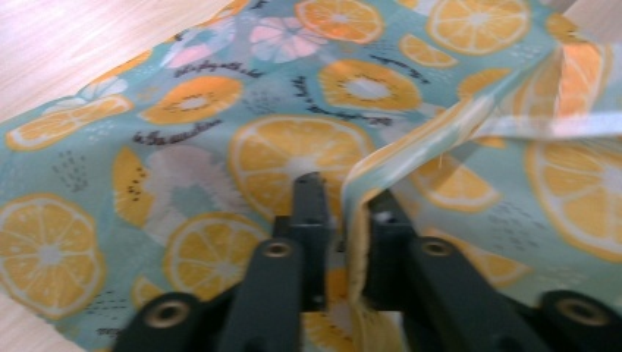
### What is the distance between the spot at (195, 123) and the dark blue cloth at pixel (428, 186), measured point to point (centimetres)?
Not in this picture.

### Distance of the cloth at pixel (292, 140) relative to the spot at (288, 241) (centimetres)?
8.1

### For the log: distance between the spot at (66, 166) and the spot at (200, 241) (centimetres)?
6.8

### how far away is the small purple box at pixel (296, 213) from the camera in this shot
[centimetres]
No small purple box visible.

